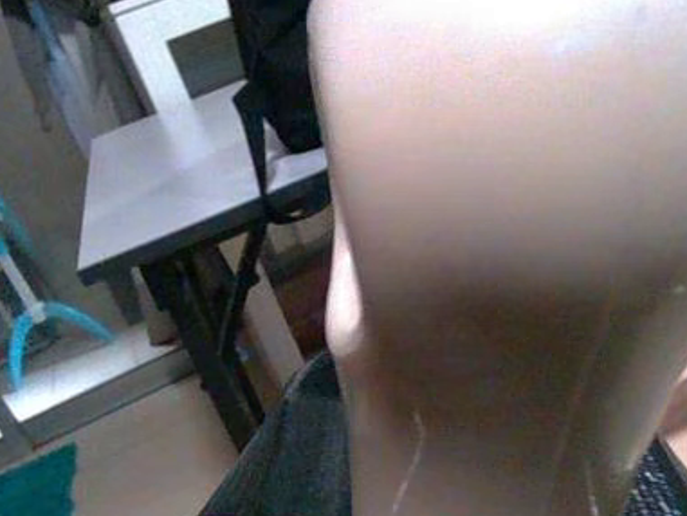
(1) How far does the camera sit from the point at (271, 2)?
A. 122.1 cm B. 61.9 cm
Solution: B
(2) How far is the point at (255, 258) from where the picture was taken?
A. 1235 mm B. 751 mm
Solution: B
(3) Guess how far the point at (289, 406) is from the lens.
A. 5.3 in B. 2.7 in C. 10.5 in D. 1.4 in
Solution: B
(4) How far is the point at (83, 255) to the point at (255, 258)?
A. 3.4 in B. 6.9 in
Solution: B
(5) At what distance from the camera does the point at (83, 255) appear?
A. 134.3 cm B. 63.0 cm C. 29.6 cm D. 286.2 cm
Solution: B
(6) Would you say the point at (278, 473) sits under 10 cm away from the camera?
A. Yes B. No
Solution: A
